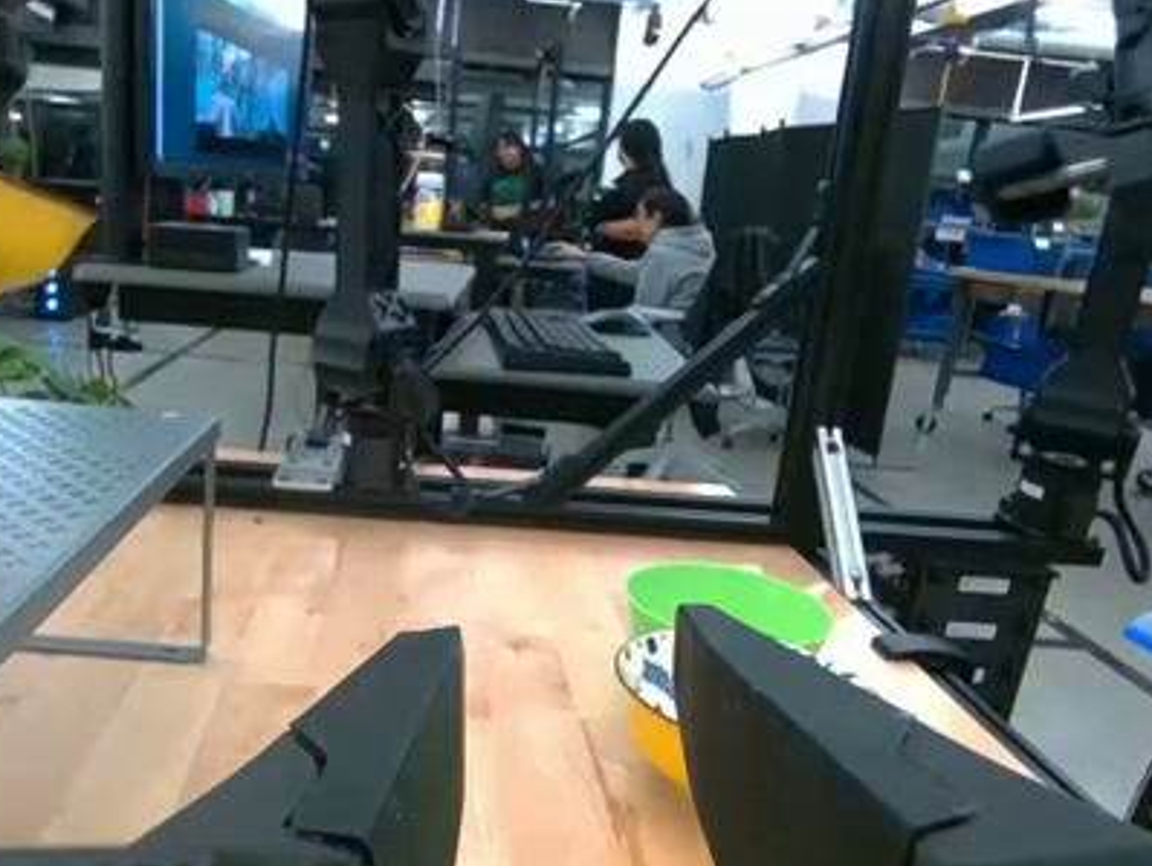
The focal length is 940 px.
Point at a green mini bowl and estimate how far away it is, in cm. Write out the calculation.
Position in the image: (765, 600)
Endpoints: (630, 595), (830, 612)
Span in the image = √((830 − 630)² + (612 − 595)²) = 201 px
Actual span ≈ 11.9 cm
Depth = focal length × actual span ÷ span in the image = 940 × 11.9 ÷ 201 = 55.7 cm
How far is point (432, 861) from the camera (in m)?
0.080
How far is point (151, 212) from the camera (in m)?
1.167
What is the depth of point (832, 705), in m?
0.078
